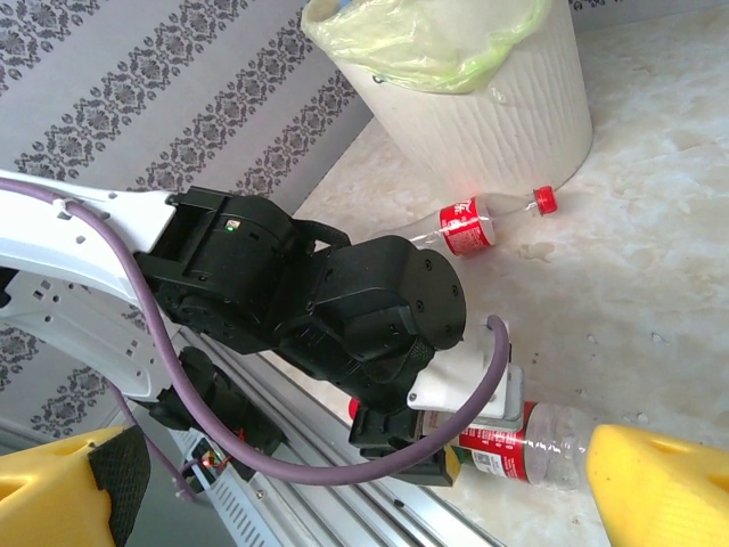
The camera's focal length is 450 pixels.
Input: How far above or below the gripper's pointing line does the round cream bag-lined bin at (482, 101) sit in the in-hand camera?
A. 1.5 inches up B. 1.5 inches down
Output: A
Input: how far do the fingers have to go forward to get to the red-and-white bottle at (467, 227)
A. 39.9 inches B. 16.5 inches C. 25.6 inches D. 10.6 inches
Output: B
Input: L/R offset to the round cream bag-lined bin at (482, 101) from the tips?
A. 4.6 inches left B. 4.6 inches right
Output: B
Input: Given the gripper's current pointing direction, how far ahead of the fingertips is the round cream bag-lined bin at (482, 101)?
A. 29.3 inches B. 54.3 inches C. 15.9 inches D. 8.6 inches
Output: C
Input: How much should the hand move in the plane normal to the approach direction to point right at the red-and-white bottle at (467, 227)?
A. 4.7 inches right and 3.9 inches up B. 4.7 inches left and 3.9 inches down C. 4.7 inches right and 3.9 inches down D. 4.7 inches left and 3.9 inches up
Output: C
